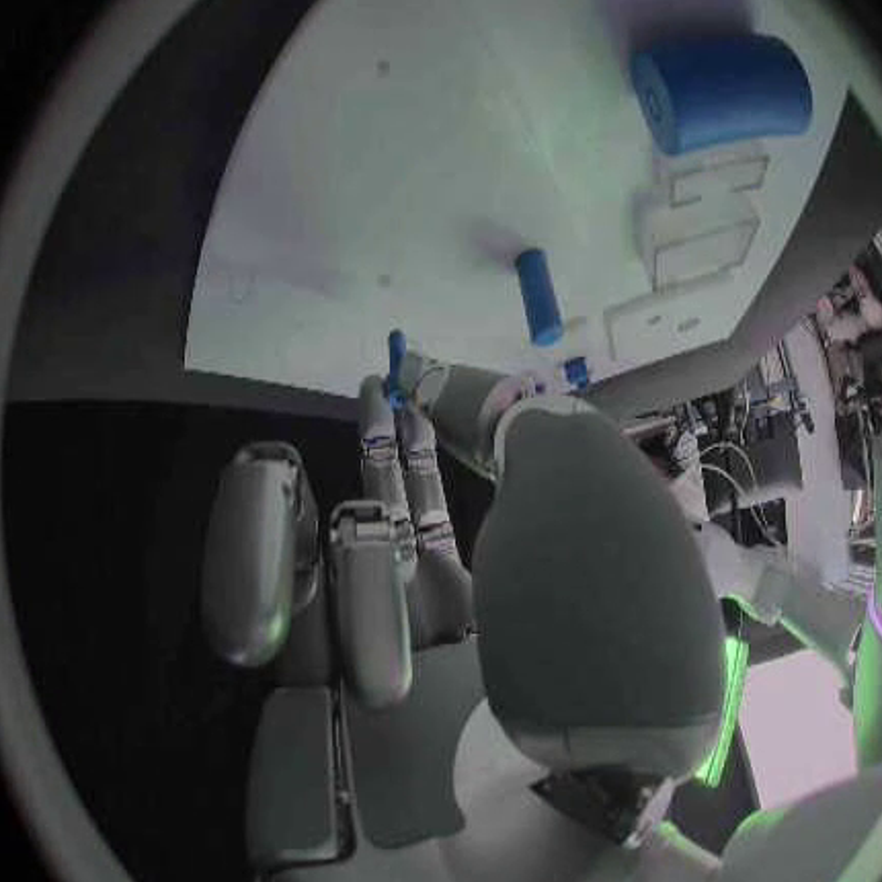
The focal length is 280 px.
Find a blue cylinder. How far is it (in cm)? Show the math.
Location: (534, 273)
Endpoints: (529, 252), (549, 344)
Apparent size = √((549 − 529)² + (344 − 252)²) = 94 px
Physical size ≈ 4.2 cm
Distance from the camera = focal length × physical size / apparent size = 280 × 4.2 / 94 = 12.5 cm
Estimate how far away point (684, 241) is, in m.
0.103
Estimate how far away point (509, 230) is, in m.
0.114
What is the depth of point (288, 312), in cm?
12.6
